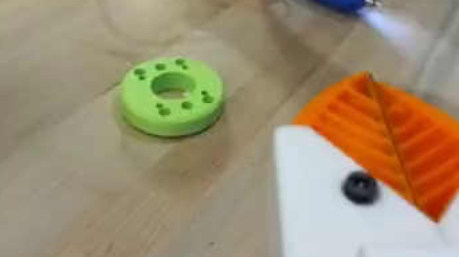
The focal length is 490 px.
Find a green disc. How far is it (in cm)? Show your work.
Position in the image: (172, 98)
Edge pixels: (121, 97), (223, 97)
Span in pixels = 223 - 121 = 102 px
Real span ~ 8.4 cm
Depth = focal length * real span / span in pixels = 490 * 8.4 / 102 = 40.4 cm
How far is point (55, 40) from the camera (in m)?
0.493
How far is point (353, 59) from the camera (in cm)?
51.0
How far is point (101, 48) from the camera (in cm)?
48.9
